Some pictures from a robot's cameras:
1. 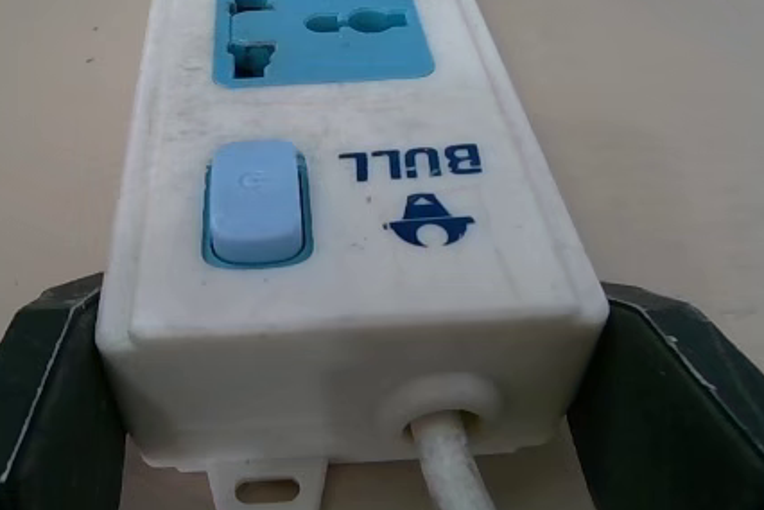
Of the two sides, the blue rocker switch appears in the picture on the left.
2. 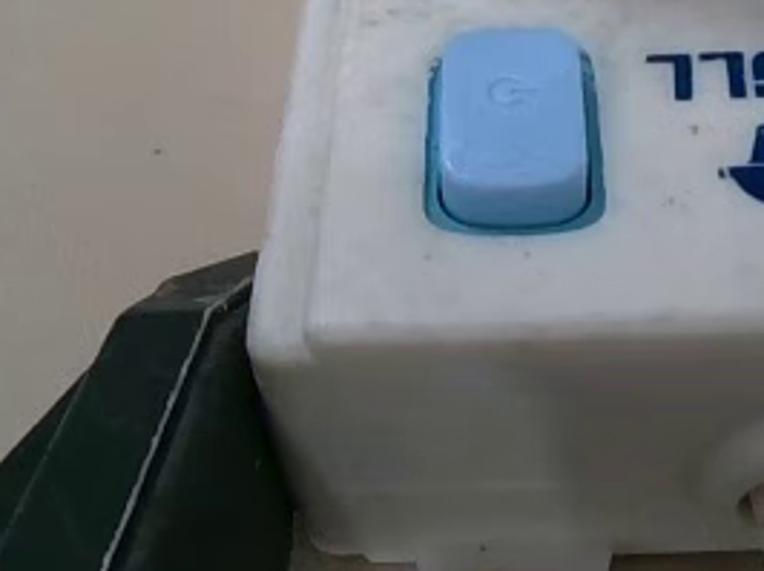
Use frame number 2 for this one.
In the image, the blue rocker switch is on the right.
